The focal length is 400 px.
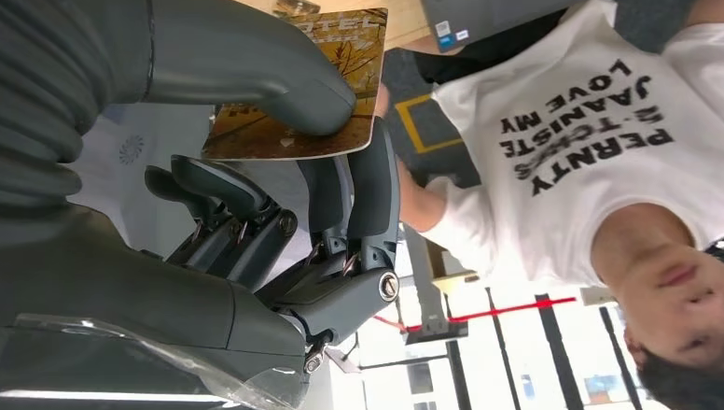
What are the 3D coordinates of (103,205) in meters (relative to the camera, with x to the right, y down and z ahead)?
(-0.707, 0.000, 1.068)

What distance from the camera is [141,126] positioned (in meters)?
1.13

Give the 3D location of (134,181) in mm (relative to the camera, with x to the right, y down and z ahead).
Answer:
(-616, -63, 1067)

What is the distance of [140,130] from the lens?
1126 mm

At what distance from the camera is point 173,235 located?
1.02 meters

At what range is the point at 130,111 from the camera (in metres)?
1.17

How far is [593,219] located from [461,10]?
33.4 centimetres

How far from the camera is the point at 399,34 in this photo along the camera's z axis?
553 mm

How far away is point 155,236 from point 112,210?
0.567 ft

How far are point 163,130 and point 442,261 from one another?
175.6cm

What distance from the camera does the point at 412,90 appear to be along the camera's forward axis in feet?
6.28

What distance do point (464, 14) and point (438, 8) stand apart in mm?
40

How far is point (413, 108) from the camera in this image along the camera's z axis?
2044 mm

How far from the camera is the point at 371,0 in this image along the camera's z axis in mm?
494
